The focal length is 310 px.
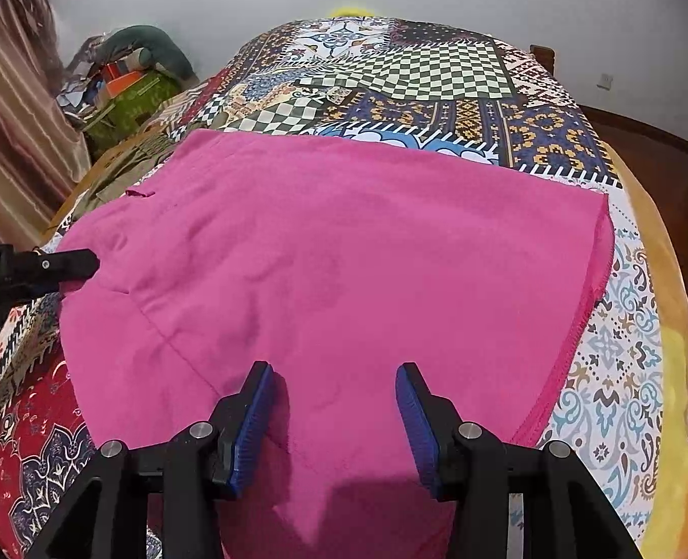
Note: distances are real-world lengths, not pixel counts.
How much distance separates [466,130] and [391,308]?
7.76 inches

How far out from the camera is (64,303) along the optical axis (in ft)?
0.451

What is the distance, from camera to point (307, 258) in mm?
151

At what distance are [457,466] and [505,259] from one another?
0.102 metres

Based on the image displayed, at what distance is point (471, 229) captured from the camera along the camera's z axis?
0.147m

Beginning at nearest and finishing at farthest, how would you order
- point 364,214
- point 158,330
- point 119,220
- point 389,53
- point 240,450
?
point 240,450 → point 158,330 → point 364,214 → point 119,220 → point 389,53

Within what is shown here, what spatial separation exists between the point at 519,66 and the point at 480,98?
0.130 meters

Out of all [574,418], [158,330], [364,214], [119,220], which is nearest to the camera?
[574,418]

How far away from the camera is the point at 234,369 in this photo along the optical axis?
119 millimetres

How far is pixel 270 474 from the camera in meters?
0.092

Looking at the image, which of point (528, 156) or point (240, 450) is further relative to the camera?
point (528, 156)

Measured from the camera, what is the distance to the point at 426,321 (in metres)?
0.125

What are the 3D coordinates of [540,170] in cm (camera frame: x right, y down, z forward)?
(14.5, -8.2, 18.9)

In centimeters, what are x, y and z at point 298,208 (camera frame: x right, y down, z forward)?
(-2.5, -4.0, 17.2)

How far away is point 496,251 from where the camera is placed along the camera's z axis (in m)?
0.137

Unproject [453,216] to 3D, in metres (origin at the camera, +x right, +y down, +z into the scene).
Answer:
(0.057, -0.033, 0.154)

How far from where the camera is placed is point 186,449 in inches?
2.41

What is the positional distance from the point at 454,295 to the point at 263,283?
0.087 m

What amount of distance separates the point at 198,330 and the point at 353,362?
0.070 m

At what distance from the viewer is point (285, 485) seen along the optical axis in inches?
3.55

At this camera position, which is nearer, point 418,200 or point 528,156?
point 418,200

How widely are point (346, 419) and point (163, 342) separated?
8.9cm

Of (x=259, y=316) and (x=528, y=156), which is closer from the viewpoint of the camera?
(x=259, y=316)
